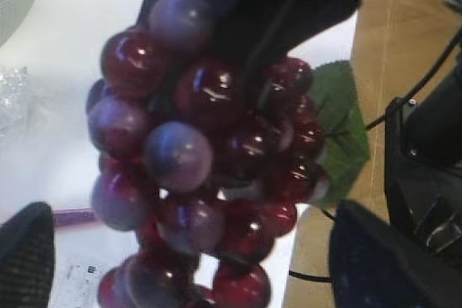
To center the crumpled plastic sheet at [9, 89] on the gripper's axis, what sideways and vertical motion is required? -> 17.4 cm left, 7.9 cm down
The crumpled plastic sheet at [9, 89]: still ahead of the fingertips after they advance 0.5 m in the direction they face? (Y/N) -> N
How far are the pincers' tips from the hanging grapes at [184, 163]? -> 1.9 cm
